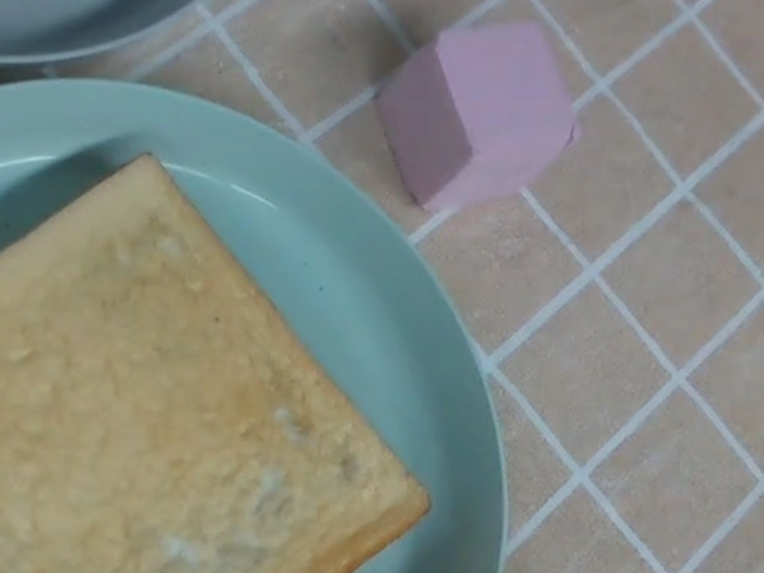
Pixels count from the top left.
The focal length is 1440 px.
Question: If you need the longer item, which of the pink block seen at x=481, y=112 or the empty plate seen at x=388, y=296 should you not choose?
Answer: the pink block

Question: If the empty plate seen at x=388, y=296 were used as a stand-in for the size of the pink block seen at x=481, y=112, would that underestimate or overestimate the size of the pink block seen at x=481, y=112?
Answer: overestimate

